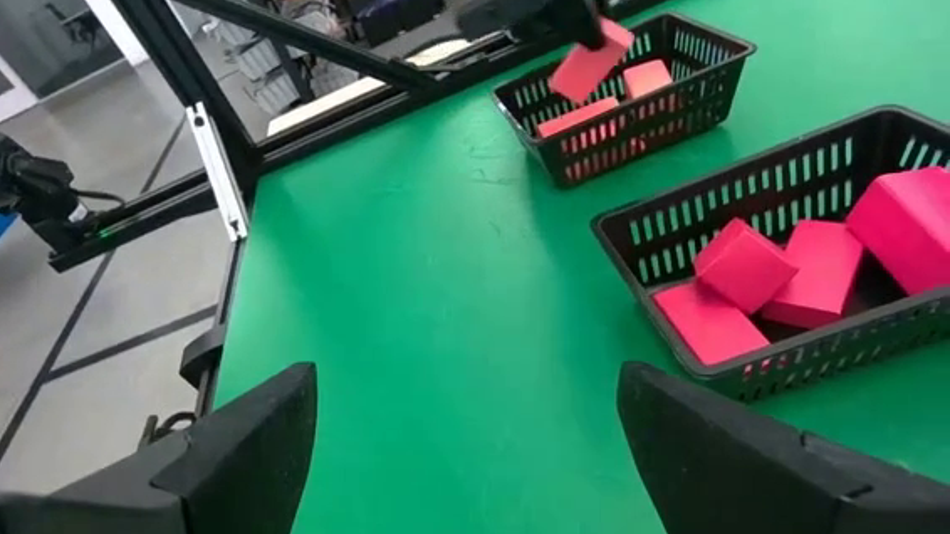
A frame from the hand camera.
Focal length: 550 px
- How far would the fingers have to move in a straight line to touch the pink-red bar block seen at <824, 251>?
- 233mm
